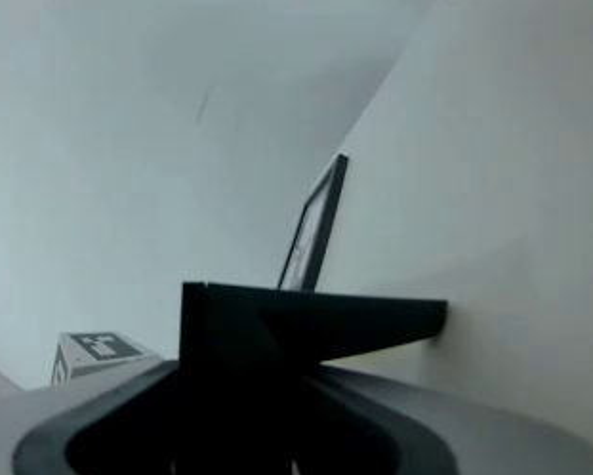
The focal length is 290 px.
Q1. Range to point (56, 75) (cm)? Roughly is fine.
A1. 56

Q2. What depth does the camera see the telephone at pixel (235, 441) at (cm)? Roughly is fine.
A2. 9

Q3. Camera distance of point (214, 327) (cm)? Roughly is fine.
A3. 8

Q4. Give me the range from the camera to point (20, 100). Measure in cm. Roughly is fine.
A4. 58

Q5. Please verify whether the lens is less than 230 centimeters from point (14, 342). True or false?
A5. true

